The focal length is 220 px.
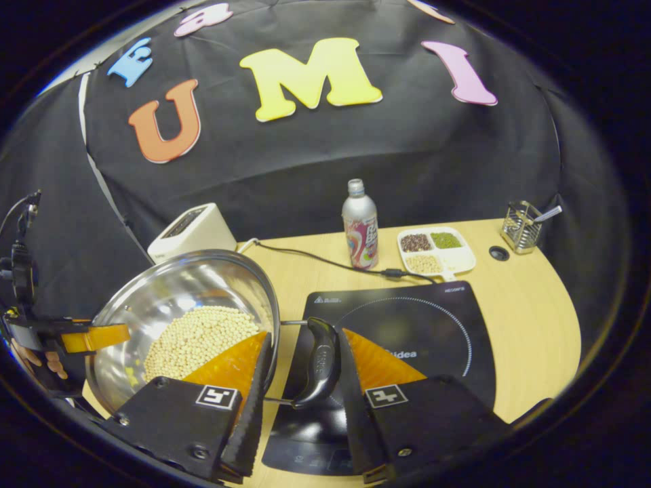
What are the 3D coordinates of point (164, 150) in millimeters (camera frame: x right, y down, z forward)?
(-516, -360, 508)

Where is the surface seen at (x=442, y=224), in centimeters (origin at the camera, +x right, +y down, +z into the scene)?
(32.3, -6.1, 53.6)

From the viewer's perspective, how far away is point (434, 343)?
0.228 metres

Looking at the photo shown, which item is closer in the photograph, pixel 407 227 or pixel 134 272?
pixel 407 227

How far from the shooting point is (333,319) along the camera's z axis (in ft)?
0.977

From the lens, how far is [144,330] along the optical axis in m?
0.198

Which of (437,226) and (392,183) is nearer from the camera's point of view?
(437,226)

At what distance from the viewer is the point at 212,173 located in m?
0.585

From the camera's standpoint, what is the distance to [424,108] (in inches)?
17.57

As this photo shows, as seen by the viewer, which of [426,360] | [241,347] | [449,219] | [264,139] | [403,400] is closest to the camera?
[403,400]

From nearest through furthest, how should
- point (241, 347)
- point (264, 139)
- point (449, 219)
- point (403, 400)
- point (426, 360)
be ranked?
point (403, 400) < point (241, 347) < point (426, 360) < point (264, 139) < point (449, 219)

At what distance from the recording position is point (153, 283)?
0.225 meters

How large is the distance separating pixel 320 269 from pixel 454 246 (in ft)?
1.012

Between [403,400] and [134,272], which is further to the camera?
[134,272]

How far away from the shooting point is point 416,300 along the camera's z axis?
29.5cm

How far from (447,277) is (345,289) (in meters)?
0.199

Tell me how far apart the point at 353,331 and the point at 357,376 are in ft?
0.666

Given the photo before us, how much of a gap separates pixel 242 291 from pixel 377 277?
27.8 cm

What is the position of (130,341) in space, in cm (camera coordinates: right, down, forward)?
(-25.7, 15.0, 17.3)

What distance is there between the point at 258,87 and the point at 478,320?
2.555 ft

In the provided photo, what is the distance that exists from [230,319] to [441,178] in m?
0.660

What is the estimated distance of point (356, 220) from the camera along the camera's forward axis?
38.0 cm

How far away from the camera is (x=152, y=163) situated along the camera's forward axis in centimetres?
52.0
